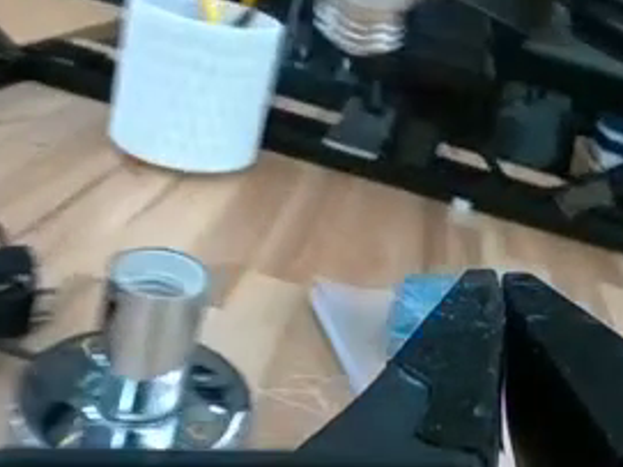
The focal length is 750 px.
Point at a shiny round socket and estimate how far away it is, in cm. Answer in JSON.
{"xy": [157, 277], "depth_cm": 29.2}
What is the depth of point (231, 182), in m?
0.598
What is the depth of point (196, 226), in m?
0.510
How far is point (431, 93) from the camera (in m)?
0.680
